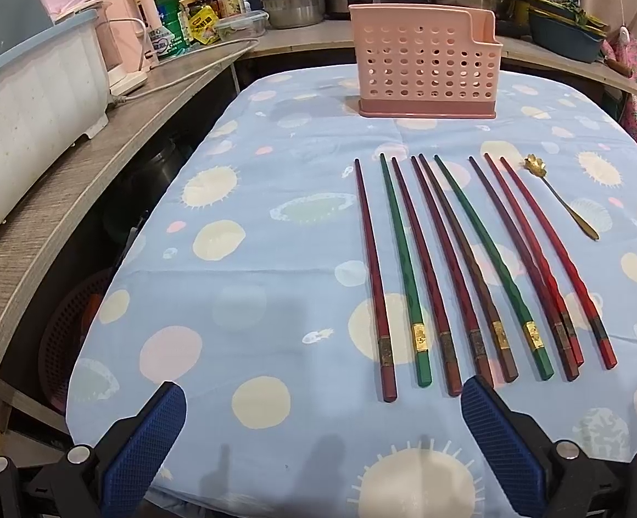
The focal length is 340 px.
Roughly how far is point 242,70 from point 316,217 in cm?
63.7

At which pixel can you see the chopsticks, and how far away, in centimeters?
(457, 277), 22.0 centimeters

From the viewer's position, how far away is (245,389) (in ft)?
0.623

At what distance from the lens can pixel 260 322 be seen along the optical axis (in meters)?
0.222

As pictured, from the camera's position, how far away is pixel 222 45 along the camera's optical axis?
635mm

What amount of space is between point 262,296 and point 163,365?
3.39 inches

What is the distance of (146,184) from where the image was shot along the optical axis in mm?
567

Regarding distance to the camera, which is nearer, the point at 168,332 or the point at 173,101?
the point at 168,332

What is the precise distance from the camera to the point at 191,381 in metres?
0.196

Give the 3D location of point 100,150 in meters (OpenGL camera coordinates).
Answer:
(-0.263, 0.136, -0.333)

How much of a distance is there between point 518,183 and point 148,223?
37.5 centimetres

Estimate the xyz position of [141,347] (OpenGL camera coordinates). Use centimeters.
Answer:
(-13.0, -6.3, -21.8)

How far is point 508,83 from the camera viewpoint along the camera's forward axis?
478 mm

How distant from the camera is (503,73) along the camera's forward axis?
1.703ft

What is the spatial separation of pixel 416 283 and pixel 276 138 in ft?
0.855

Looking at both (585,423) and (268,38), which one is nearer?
(585,423)

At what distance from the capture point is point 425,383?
17.7 cm

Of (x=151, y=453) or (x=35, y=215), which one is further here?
(x=35, y=215)
